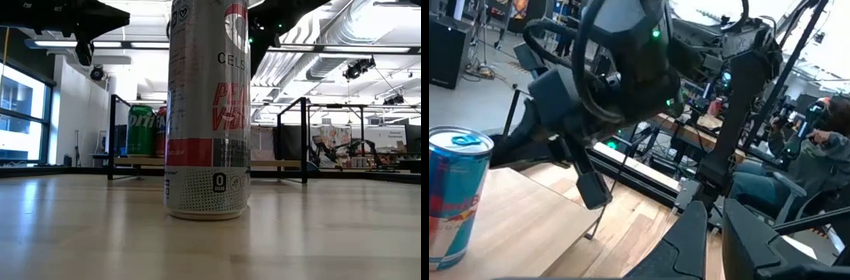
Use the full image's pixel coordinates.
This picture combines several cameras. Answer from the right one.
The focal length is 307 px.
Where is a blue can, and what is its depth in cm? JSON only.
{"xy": [452, 199], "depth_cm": 26.5}
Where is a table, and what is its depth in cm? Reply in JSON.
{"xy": [517, 222], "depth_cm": 41.2}
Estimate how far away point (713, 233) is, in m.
0.095
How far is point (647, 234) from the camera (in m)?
0.608
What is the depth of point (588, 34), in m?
0.255
